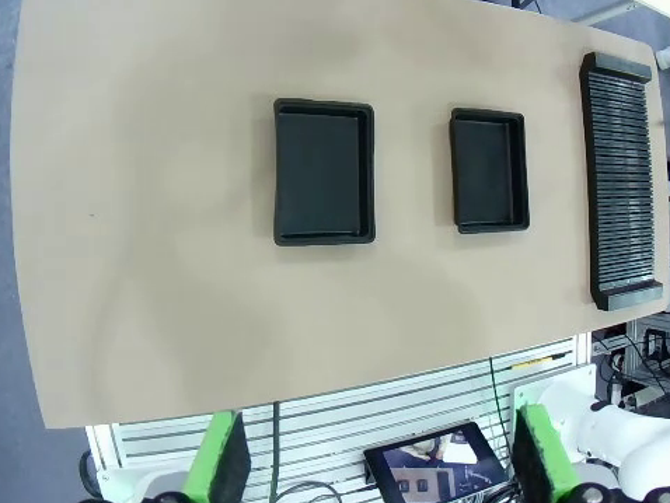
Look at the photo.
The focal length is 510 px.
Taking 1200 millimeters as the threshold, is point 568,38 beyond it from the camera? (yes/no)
no
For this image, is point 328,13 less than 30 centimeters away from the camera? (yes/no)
no
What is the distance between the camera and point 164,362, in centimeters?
about 63.1 centimeters
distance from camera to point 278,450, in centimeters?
about 79.4 centimeters
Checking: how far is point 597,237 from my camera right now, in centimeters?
about 83.4 centimeters
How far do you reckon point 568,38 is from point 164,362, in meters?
about 0.873 meters
